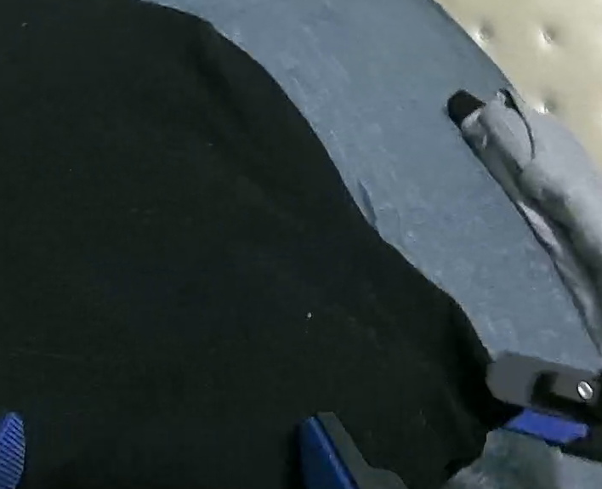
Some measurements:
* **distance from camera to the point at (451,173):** 52 centimetres
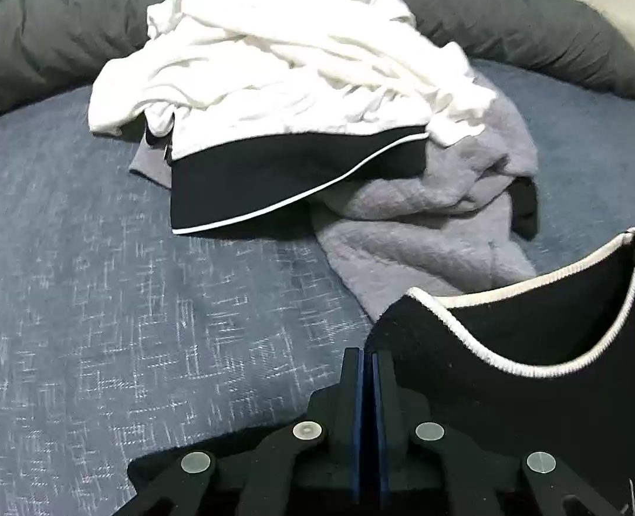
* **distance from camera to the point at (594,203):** 35 centimetres
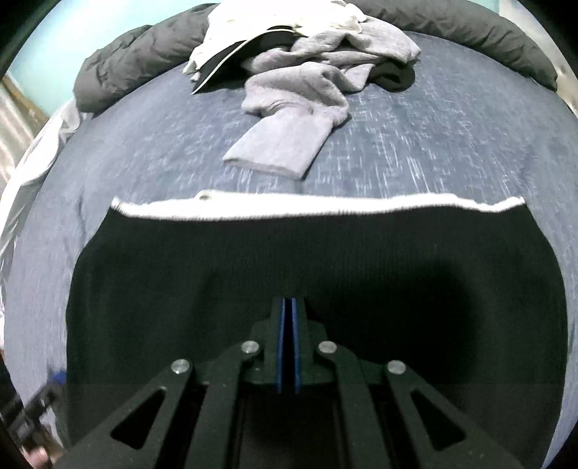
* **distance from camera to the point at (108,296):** 13 centimetres
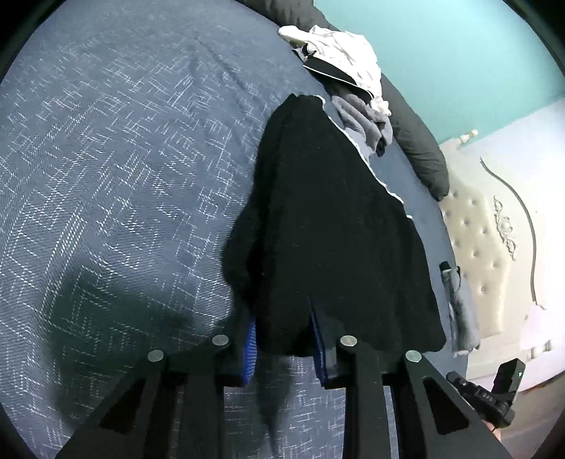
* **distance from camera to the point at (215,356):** 7 centimetres
